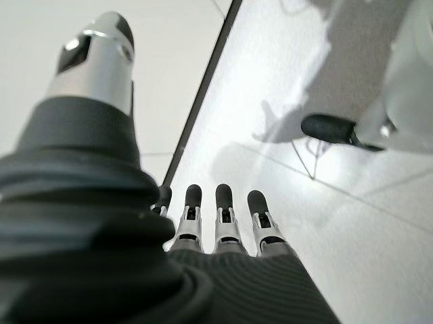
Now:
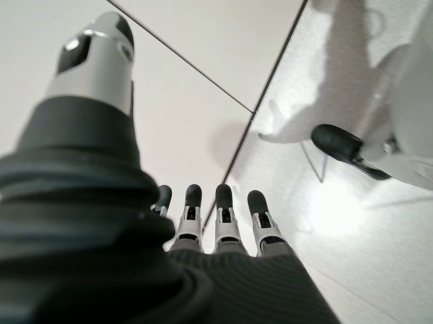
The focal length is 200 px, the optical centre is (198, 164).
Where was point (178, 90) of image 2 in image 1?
out of view
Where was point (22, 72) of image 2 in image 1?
out of view
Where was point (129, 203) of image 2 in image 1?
on the gripper
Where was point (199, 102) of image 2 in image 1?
out of view
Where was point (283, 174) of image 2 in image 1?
[255, 82]
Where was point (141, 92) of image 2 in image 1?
out of view
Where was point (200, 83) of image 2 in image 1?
out of view
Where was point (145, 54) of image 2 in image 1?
out of view
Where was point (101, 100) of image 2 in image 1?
on the gripper
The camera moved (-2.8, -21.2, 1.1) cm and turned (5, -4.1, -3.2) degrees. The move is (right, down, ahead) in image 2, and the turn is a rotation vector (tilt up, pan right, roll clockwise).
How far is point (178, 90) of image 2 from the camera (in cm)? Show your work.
Same point in image 1: out of view, so can't triangulate
Estimated depth ≈ 29.1 cm
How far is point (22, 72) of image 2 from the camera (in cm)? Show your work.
Same point in image 1: out of view, so can't triangulate
Estimated depth ≈ 15.7 cm
